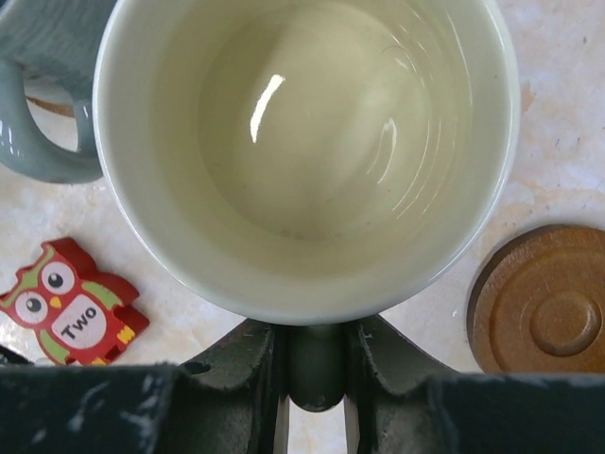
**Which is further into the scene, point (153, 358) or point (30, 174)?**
Point (153, 358).

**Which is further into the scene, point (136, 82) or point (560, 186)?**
Point (560, 186).

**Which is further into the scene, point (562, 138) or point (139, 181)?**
Point (562, 138).

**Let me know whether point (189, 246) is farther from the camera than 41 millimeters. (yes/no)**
Yes.

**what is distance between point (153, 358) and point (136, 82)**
Approx. 197 millimeters.

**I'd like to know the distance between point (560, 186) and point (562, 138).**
Approx. 26 millimeters.

